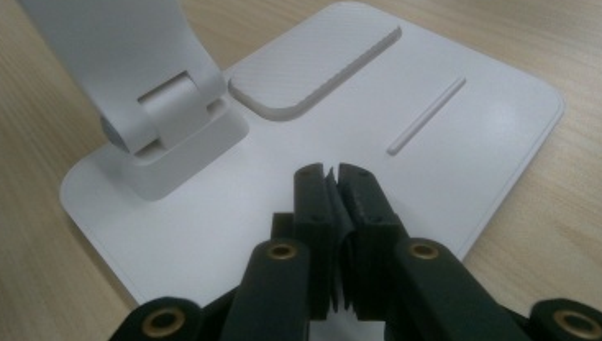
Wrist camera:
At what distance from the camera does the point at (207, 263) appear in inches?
4.2 inches, roughly.
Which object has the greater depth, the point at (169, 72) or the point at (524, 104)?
It would be the point at (524, 104).
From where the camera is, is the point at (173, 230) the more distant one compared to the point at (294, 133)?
No.
